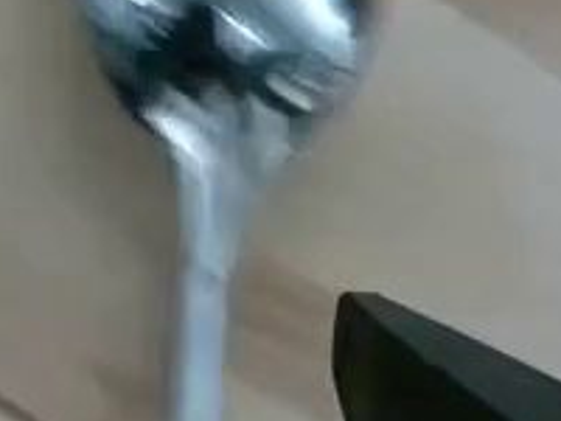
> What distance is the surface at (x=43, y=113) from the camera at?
0.130 m.
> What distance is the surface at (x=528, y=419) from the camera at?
0.079 m.
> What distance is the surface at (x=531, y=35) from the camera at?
0.141 m.
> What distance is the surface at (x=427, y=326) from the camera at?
0.101 m.
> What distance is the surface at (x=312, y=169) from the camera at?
0.139 m.
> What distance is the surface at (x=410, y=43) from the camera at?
0.138 m.
